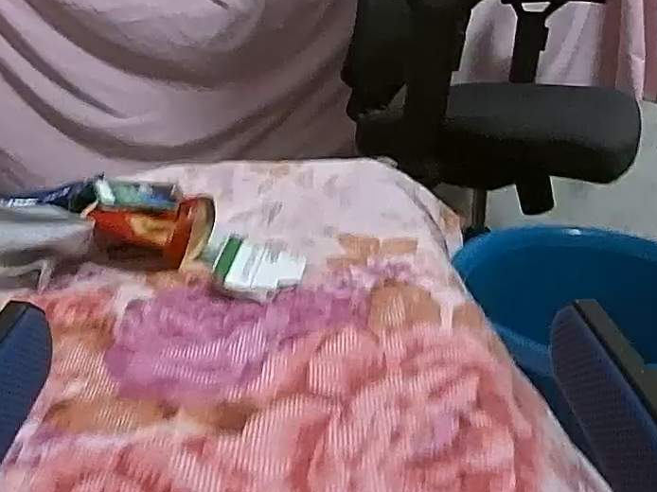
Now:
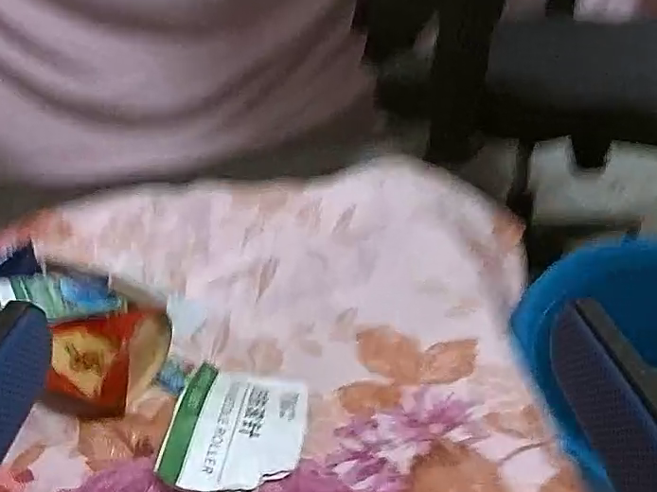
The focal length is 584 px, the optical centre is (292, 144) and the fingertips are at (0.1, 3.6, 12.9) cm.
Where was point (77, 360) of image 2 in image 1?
[150, 230]
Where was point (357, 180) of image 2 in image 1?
[341, 162]
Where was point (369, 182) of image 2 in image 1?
[350, 163]
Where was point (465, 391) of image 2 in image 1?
[408, 258]
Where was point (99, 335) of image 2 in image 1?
[164, 219]
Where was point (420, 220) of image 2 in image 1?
[384, 183]
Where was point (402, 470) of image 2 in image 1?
[366, 289]
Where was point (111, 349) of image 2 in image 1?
[174, 223]
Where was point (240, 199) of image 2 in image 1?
[256, 167]
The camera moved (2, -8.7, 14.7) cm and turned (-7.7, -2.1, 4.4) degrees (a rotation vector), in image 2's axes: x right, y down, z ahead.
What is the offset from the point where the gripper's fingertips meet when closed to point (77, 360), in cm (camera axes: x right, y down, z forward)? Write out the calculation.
Match in image 1: (150, 230)
Lens distortion: too large to triangulate
Estimated depth ≈ 24.1 cm
Right of the camera ≈ -9.9 cm
Down from the camera ≈ 9.9 cm
From the fingertips = (right, down, depth) - fingertips = (-9.9, 9.9, 24.1) - (0.1, 3.6, 12.9) = (-10.0, 6.3, 11.2) cm
Between the fingers? no
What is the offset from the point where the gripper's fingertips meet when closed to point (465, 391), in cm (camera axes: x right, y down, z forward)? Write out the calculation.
Match in image 1: (408, 258)
Lens distortion: too large to triangulate
Estimated depth ≈ 22.4 cm
Right of the camera ≈ 7.3 cm
Down from the camera ≈ 10.5 cm
From the fingertips = (right, down, depth) - fingertips = (7.3, 10.5, 22.4) - (0.1, 3.6, 12.9) = (7.2, 6.9, 9.5) cm
Between the fingers? no
